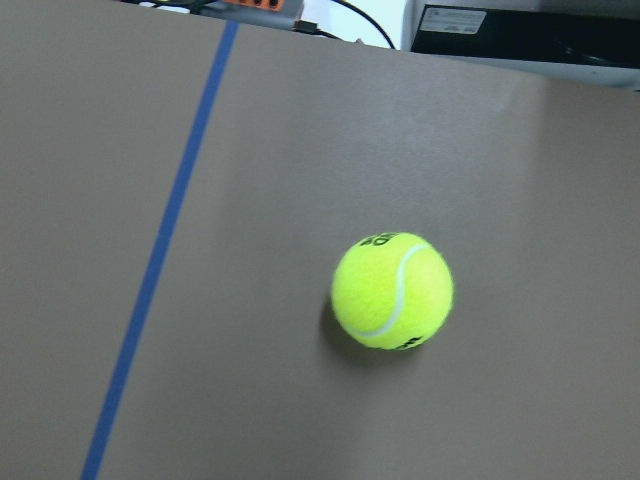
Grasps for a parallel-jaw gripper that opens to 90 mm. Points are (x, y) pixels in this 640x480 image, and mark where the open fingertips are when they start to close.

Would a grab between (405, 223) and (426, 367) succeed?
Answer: Yes

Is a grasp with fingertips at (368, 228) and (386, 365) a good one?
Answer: Yes

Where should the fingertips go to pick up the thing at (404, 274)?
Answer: [[335, 240], [445, 348]]

